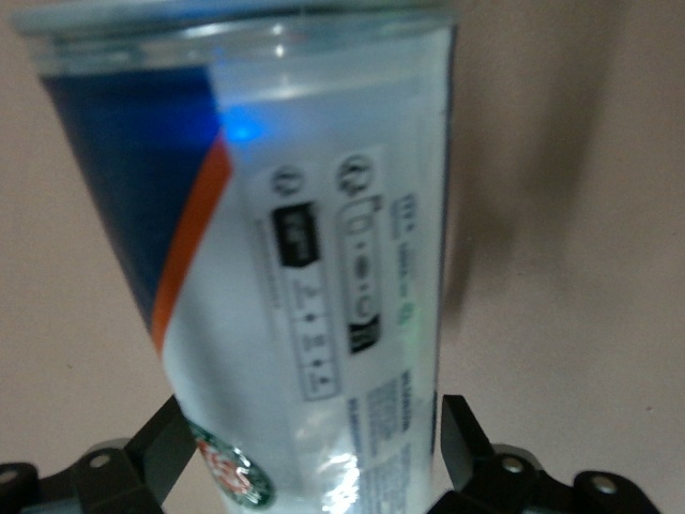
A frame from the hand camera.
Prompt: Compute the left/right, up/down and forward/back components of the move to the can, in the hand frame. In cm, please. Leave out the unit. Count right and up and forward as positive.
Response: -0.3, 8.9, -9.3

